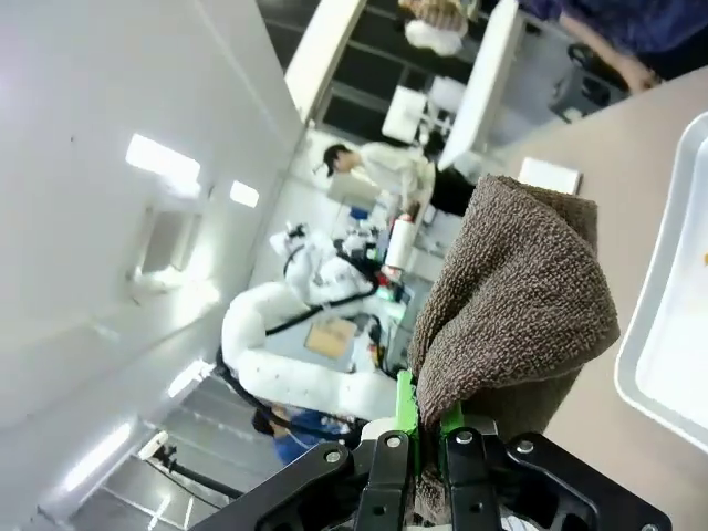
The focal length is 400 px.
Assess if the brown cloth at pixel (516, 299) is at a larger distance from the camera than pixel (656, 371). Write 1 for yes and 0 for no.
0
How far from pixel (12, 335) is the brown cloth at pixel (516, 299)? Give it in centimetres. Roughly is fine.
231 centimetres
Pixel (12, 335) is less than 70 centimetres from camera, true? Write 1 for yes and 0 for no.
0
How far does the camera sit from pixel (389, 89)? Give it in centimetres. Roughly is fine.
545 centimetres
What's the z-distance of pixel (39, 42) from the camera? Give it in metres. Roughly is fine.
1.13 metres
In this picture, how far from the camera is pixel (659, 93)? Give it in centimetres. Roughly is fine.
43 centimetres
